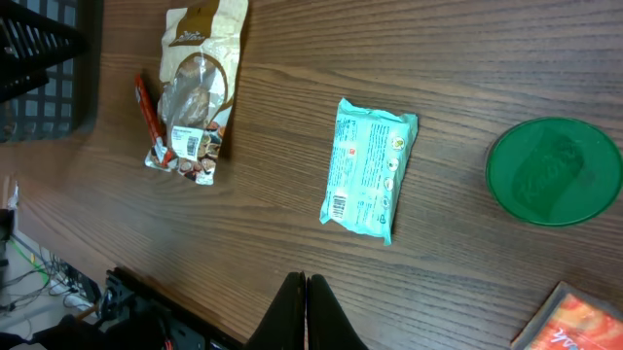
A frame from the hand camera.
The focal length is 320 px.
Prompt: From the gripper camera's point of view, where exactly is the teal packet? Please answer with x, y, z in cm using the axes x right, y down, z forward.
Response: (6.1, -3.6, 28.9)

